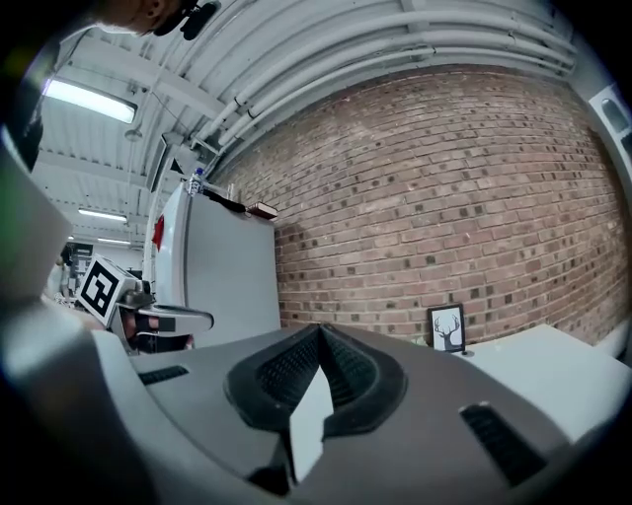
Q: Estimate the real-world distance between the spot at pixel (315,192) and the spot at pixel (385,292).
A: 664 mm
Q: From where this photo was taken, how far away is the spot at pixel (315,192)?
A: 857 mm
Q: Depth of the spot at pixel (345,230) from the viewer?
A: 753 mm
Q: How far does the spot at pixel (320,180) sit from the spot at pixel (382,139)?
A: 429 mm
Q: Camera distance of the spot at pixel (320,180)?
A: 849 mm
